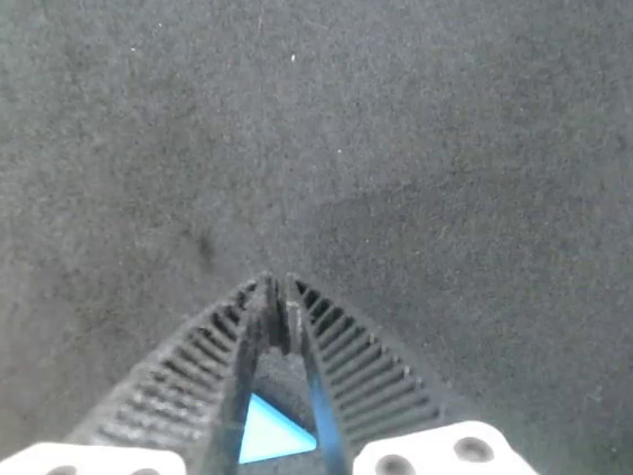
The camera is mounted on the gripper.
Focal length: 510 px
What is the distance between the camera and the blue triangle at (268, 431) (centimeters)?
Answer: 14.8 centimeters
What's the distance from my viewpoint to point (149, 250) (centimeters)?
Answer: 15.3 centimeters
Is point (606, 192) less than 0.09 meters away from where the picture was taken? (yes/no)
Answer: No
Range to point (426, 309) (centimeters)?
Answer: 15.1 centimeters
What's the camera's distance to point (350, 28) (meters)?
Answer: 0.151 meters
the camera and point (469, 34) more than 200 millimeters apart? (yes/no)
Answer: No
